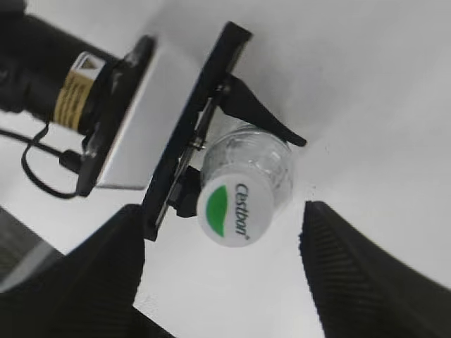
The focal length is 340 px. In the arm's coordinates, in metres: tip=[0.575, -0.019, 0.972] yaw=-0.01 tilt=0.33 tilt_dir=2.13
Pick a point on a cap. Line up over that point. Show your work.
Cap: at (234, 210)
Going straight down, the gripper lands at: (231, 211)
Gap right in the image ≈ 0.001 m
Gap up in the image ≈ 0.001 m
Image right, in the arm's axes = (cos(yaw), sin(yaw)) = (cos(-0.01), sin(-0.01)) = (1.000, -0.010)
Image up, in the arm's axes = (-sin(yaw), cos(yaw)) = (0.010, 1.000)
Move = gap right * image right + gap up * image up = 0.001 * (1.000, -0.010) + 0.001 * (0.010, 1.000) = (0.001, 0.001) m
Goal = tip + move = (0.575, -0.019) + (0.001, 0.001) = (0.576, -0.018) m
Length of the move = sqrt(0.001^2 + 0.001^2) = 0.001 m
Lined up before moving (within 0.02 m)? 0.001 < 0.02, so yes
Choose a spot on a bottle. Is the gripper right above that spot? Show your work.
Bottle: at (261, 158)
Going straight down, the gripper lands at: (231, 211)
Gap right in the image ≈ 0.009 m
Gap up in the image ≈ 0.013 m
Image right, in the arm's axes = (cos(yaw), sin(yaw)) = (cos(-0.01), sin(-0.01)) = (1.000, -0.010)
Image up, in the arm's axes = (-sin(yaw), cos(yaw)) = (0.010, 1.000)
Move = gap right * image right + gap up * image up = 0.009 * (1.000, -0.010) + 0.013 * (0.010, 1.000) = (0.009, 0.013) m
Goal = tip + move = (0.575, -0.019) + (0.009, 0.013) = (0.584, -0.006) m
Length of the move = sqrt(0.009^2 + 0.013^2) = 0.016 m
Lined up (within 0.02 m)? 0.016 < 0.02, so yes
